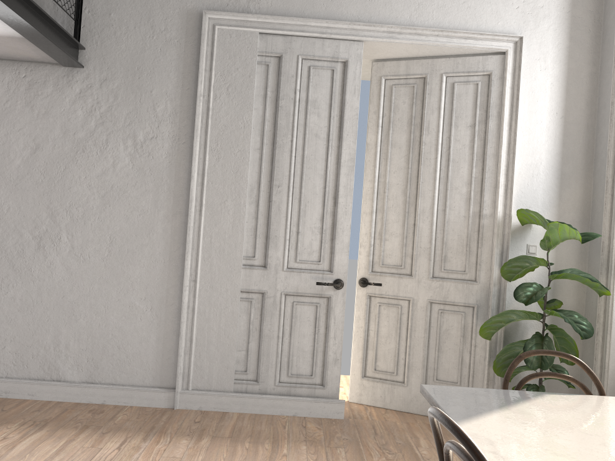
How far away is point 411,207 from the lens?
173 inches

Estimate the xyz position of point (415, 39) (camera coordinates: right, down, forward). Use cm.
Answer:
(80, -143, 413)

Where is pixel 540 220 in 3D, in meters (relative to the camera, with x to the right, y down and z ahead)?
(1.64, -0.07, 3.88)

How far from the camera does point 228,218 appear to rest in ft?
13.4

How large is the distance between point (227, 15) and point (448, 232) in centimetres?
232

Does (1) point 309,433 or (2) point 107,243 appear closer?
(1) point 309,433

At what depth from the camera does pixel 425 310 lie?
430 cm

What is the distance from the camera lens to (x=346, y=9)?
163 inches

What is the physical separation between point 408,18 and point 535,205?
1.69 metres

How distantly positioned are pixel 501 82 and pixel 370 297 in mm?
1942

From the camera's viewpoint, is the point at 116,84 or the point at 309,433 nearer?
the point at 309,433

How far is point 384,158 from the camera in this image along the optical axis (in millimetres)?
4493

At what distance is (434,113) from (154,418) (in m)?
3.07

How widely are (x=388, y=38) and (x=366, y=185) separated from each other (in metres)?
1.14

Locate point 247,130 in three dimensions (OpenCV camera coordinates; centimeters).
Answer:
(-44, -74, 410)

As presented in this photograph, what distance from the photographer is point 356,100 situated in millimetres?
4141

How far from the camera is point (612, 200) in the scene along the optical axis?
151 inches

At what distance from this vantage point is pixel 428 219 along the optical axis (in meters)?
4.32

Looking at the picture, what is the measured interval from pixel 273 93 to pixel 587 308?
2.83m

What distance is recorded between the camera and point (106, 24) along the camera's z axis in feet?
13.4
